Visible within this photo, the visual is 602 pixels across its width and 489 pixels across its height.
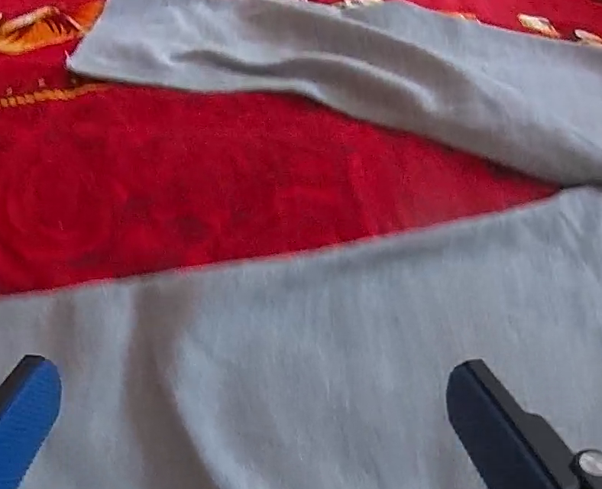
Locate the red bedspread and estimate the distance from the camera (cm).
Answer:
(118,179), 22.6 cm

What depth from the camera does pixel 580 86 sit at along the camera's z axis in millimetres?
333

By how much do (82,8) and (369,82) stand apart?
26.7 centimetres

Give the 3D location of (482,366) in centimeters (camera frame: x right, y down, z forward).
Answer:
(4.1, 2.7, 9.7)

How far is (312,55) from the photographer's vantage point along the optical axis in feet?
0.949

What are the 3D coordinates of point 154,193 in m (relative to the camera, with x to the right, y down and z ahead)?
(-0.072, -0.025, 0.223)

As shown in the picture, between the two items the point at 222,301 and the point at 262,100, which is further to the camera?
the point at 262,100

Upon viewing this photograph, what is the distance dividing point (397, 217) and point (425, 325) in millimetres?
59

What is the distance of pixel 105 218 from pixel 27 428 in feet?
0.472

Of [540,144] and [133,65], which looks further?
[133,65]

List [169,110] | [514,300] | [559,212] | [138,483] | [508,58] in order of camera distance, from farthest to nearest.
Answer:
[508,58] > [169,110] > [559,212] > [514,300] > [138,483]

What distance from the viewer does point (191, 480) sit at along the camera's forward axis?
0.487ft

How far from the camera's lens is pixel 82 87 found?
0.278m

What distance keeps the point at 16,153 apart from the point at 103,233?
3.57 inches

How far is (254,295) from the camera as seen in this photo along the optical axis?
182 millimetres

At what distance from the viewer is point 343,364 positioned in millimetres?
179

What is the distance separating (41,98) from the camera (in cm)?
26.6

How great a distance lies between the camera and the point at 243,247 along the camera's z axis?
20.8 cm
